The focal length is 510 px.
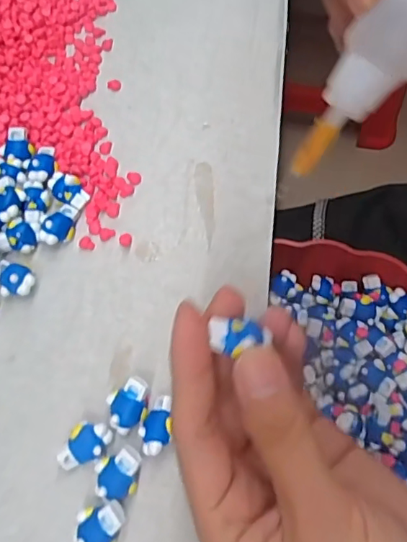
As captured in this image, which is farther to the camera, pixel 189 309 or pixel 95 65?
pixel 95 65

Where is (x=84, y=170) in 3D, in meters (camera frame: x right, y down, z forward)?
(-0.062, -0.053, 0.261)

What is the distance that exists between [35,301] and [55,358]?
0.094 feet

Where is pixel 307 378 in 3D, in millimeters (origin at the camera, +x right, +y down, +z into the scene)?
(58, 57, 299)

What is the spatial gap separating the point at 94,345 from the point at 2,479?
6.2 cm

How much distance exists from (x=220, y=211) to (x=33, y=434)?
0.129 metres

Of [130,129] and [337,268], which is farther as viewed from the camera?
[337,268]

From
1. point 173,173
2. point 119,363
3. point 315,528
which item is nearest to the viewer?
point 315,528

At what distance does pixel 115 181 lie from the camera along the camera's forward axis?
0.259m

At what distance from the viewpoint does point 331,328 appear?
0.968 feet

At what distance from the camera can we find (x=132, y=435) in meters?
0.224

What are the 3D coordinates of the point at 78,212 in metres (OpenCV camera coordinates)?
(-0.063, -0.030, 0.254)

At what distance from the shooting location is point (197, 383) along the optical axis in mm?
170

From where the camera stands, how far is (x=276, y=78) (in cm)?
27.6

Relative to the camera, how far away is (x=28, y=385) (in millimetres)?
235

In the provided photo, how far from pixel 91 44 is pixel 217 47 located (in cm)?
7.6

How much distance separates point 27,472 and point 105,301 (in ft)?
0.243

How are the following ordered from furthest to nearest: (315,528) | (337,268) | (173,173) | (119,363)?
(337,268), (173,173), (119,363), (315,528)

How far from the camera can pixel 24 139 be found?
25.9 centimetres

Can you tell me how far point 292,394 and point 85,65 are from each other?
0.218 metres

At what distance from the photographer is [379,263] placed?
0.295 m

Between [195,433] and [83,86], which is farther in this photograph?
[83,86]

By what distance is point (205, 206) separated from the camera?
0.843 feet
